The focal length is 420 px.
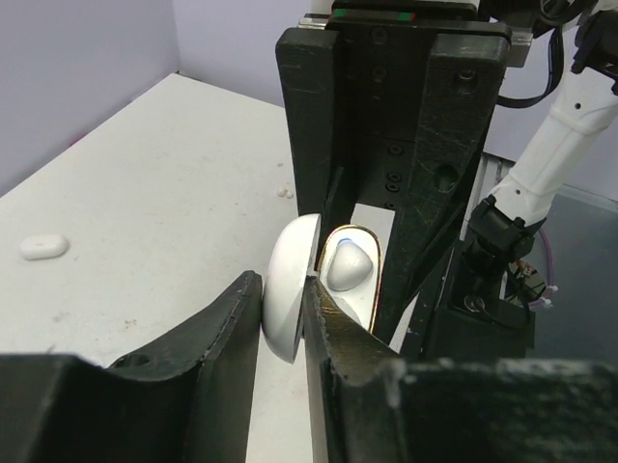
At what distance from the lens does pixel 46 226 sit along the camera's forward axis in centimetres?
66.4

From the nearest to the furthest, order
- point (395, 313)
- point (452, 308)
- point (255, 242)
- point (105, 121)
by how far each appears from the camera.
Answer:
point (395, 313), point (452, 308), point (255, 242), point (105, 121)

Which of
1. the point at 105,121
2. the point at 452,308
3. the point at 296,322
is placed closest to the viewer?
the point at 296,322

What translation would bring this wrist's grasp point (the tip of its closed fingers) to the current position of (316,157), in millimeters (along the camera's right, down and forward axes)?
(13, -47, 12)

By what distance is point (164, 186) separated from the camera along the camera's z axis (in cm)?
74.6

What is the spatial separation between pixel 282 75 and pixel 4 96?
0.708 meters

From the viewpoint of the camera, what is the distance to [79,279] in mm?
605

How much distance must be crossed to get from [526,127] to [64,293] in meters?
0.849

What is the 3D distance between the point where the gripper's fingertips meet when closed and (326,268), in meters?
0.018

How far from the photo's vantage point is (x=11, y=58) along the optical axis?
638mm

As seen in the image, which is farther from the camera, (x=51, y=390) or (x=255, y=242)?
(x=255, y=242)

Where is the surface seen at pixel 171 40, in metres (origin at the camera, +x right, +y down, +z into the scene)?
(-0.325, -0.449, 0.974)

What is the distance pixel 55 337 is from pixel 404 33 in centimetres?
58.5

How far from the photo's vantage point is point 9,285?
587 mm

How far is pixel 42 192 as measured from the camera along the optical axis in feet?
2.335

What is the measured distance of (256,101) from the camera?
950 millimetres

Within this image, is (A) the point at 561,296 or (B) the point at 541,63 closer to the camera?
(A) the point at 561,296

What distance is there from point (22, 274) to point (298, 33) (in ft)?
2.082

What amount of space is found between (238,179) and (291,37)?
0.646m

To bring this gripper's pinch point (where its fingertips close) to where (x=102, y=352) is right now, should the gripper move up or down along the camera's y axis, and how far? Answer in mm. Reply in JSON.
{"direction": "down", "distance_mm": 140}

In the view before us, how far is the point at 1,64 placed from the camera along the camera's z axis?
2.055ft

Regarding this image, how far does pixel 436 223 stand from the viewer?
0.505ft

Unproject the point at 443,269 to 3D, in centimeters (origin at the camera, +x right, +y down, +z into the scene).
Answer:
(21.7, 6.2, 67.9)

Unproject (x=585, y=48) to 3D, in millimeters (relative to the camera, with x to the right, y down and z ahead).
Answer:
(275, -182, 422)

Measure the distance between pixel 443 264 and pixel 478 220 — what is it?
0.120 metres

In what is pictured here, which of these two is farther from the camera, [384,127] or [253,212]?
[253,212]

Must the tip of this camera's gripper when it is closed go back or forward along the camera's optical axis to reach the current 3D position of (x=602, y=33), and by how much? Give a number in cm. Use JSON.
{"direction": "forward", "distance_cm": 26.0}
